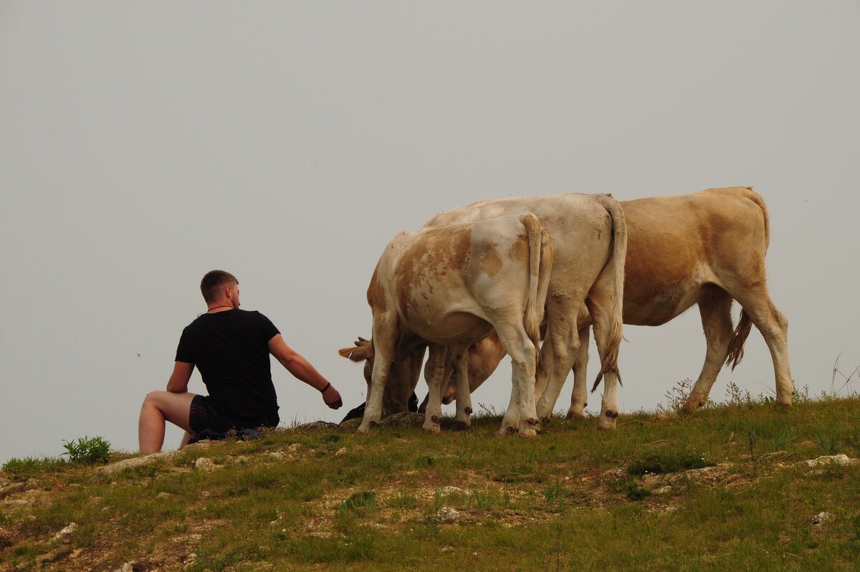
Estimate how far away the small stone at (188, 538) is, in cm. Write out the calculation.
Edge pixels: (172, 538), (201, 537)
Physical span ≈ 23.6 cm
Span in pixels = √((201 - 172)² + (538 - 537)²) = 29 px
Focal length ≈ 1960 px
Depth = focal length × physical span / span in pixels = 1960 × 23.6 / 29 = 1595.0 cm
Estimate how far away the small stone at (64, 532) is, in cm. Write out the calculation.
Edge pixels: (52, 540), (76, 523)
Physical span ≈ 24.8 cm
Span in pixels = √((76 - 52)² + (540 - 523)²) = 29 px
Depth = focal length × physical span / span in pixels = 1960 × 24.8 / 29 = 1676.1 cm
